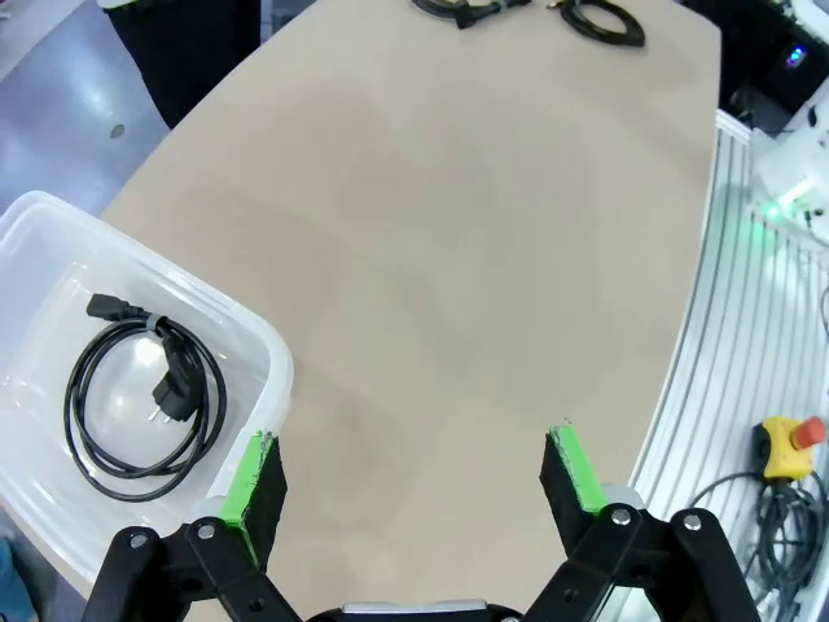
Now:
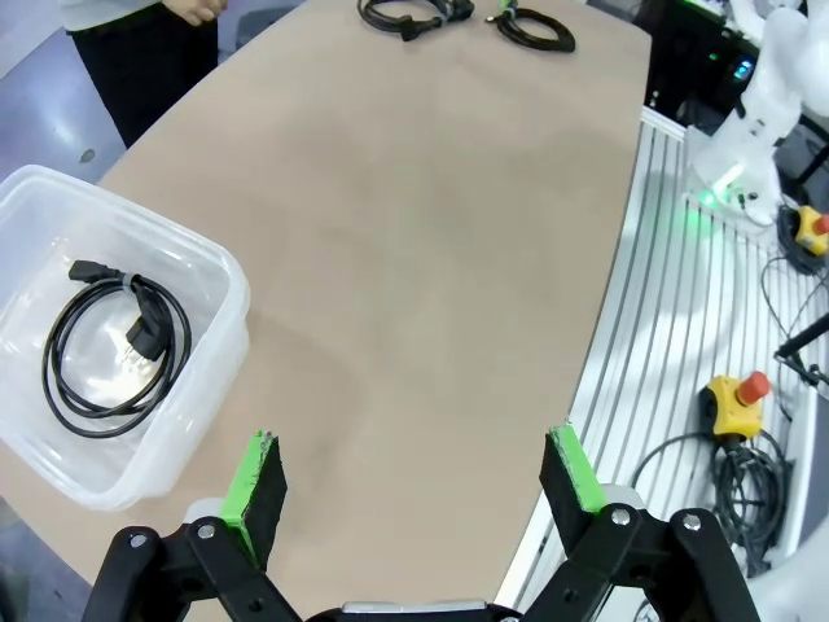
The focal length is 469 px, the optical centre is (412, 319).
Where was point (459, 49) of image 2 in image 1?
[520, 40]
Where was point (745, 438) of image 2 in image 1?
[793, 480]
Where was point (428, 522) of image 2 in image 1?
[480, 593]
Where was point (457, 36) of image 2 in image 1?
[517, 24]
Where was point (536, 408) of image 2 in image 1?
[600, 474]
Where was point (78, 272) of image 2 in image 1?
[97, 309]
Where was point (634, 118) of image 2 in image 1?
[707, 124]
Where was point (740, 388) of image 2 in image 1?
[795, 431]
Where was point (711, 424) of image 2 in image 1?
[762, 465]
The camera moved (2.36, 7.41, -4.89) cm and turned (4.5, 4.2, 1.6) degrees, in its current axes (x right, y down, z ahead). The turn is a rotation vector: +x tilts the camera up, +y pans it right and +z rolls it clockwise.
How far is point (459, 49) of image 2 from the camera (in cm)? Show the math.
In image 1: (520, 40)
Lens distortion: too large to triangulate
Depth ~ 63.3 cm
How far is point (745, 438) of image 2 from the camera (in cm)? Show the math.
In image 1: (793, 480)
Lens distortion: too large to triangulate
Depth ~ 53.4 cm
